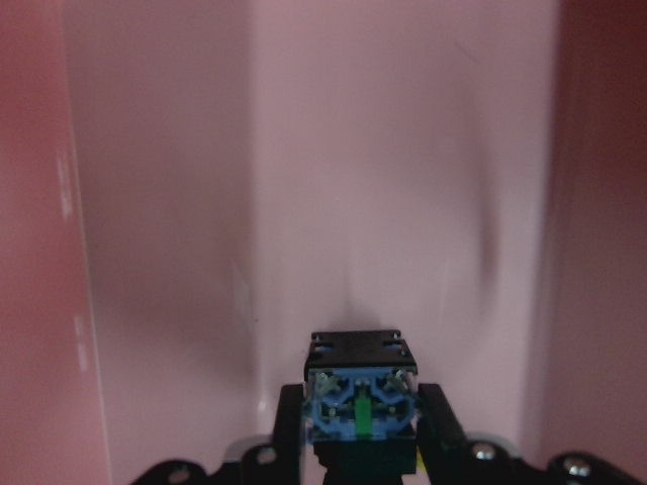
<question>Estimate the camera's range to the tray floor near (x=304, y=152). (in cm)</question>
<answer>roughly 15.5 cm</answer>
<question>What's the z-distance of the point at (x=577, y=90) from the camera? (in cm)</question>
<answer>roughly 15.2 cm</answer>
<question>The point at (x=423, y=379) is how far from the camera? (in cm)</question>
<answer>roughly 17.3 cm</answer>
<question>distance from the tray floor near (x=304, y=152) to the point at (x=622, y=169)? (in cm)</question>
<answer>roughly 10.7 cm</answer>
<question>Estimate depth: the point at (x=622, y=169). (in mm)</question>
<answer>roughly 157 mm</answer>
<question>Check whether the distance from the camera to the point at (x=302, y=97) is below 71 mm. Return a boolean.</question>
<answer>false</answer>
